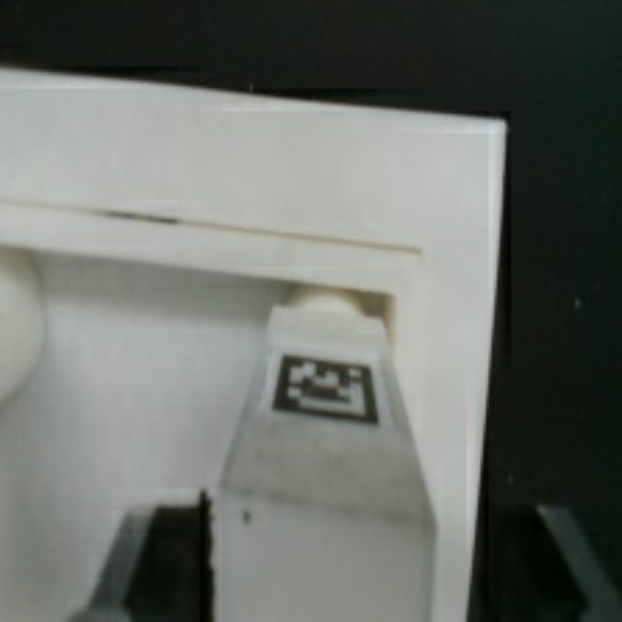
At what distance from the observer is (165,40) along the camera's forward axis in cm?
14.8

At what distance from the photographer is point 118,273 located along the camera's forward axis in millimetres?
155

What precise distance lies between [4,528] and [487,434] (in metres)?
0.18

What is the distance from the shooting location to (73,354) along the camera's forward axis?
6.23 inches

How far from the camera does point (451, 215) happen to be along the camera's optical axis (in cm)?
12.3

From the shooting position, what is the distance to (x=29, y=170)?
0.12 m

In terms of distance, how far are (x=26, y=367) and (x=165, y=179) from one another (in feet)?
0.23

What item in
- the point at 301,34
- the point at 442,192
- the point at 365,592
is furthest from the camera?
the point at 301,34

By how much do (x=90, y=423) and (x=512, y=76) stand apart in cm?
16.3

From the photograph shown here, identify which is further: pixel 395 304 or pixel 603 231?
pixel 603 231

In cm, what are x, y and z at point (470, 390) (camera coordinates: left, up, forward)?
(-4.5, -1.4, 12.8)

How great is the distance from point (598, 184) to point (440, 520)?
3.33 inches

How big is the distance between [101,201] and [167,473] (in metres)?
0.06

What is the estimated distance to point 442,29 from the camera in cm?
14.4

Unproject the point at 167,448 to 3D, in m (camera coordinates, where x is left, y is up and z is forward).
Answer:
(0.054, -0.029, 0.162)

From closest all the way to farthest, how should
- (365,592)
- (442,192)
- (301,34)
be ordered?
(365,592)
(442,192)
(301,34)

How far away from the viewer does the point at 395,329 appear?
127 millimetres

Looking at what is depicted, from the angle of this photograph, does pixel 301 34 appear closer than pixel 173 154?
No

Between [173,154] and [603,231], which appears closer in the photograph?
[173,154]

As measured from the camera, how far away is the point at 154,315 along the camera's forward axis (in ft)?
0.51

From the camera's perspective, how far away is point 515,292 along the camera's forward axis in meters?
0.15

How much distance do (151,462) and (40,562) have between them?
5.0 centimetres

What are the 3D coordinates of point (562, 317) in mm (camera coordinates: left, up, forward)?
(-86, -2, 154)
